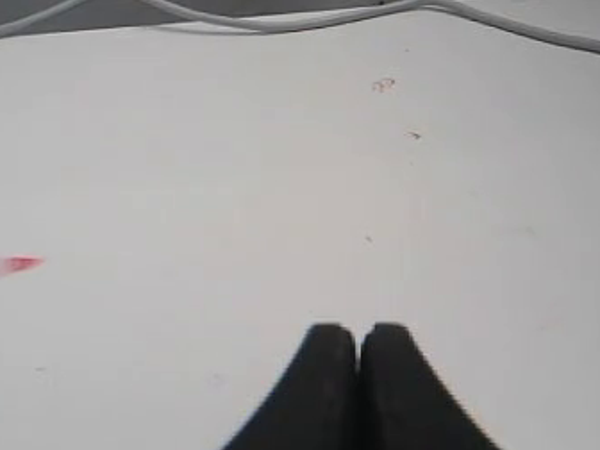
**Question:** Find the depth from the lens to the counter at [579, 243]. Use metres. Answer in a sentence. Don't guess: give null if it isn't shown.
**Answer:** The depth is 0.42 metres.

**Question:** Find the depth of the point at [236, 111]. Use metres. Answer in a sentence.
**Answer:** That's 0.55 metres.

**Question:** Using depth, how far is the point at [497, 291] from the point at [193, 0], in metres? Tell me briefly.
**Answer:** Around 0.64 metres.

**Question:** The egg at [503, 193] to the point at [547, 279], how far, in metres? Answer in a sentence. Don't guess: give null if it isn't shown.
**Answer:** null

